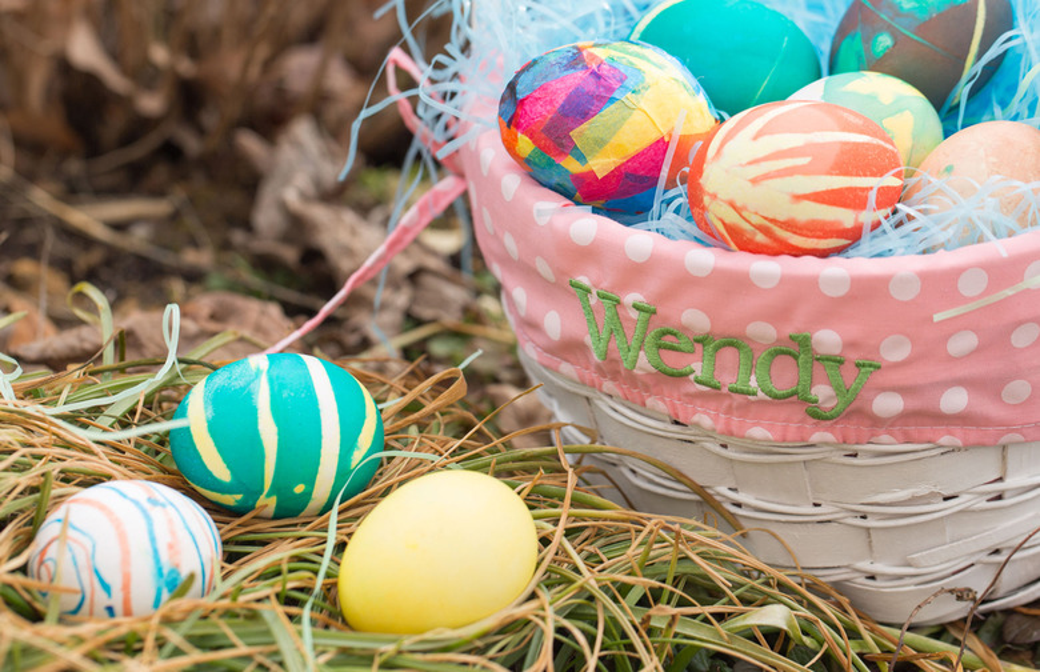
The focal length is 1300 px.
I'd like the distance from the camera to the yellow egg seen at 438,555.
~31.2 centimetres.

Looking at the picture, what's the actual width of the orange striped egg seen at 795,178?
~4.0 centimetres.

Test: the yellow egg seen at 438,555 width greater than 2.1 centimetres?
Yes.

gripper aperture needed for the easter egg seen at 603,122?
~4.7 centimetres.

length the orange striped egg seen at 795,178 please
~5.6 centimetres.

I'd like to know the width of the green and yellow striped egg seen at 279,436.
~4.4 centimetres.

